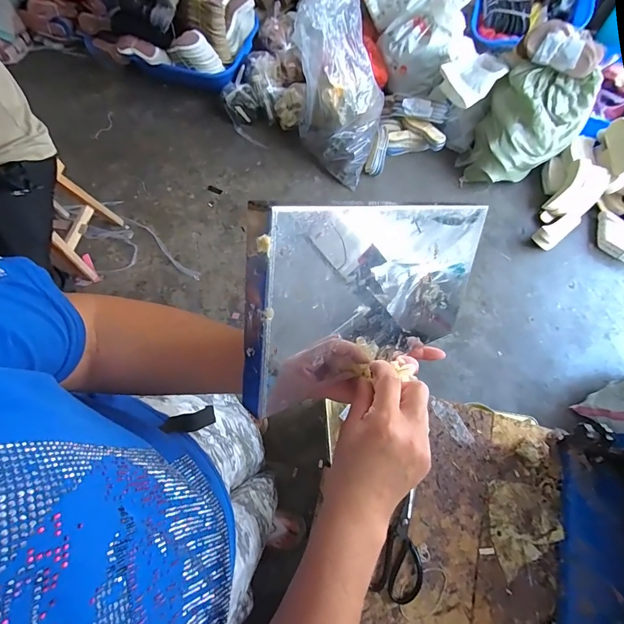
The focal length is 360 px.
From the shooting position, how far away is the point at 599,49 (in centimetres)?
135.6

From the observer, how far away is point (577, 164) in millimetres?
1582

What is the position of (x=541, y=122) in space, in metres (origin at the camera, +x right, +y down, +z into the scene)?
(0.922, -0.761, 1.465)

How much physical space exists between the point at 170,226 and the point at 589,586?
170.1cm

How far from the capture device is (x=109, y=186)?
1.666 m

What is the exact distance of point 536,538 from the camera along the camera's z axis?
0.595m

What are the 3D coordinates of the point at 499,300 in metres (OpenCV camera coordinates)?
(0.782, -0.049, 1.522)

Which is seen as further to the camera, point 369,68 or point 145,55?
point 145,55

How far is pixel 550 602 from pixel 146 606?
64.8 cm

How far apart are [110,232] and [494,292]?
5.514 feet

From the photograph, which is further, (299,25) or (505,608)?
(299,25)

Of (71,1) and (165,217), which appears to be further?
(71,1)

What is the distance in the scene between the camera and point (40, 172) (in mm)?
1052

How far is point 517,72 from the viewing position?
148.8 cm

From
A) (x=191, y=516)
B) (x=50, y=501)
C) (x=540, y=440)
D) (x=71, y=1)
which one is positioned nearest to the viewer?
(x=50, y=501)

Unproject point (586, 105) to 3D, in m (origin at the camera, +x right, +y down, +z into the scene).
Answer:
(1.146, -0.864, 1.520)

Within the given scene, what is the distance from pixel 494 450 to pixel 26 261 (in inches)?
28.22

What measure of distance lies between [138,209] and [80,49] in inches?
47.77

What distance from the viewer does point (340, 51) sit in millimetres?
1388

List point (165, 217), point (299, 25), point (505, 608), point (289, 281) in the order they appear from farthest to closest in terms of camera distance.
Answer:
point (165, 217) → point (299, 25) → point (505, 608) → point (289, 281)

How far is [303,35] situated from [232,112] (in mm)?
619

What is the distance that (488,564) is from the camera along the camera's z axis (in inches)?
23.11

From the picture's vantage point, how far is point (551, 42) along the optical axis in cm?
137.7
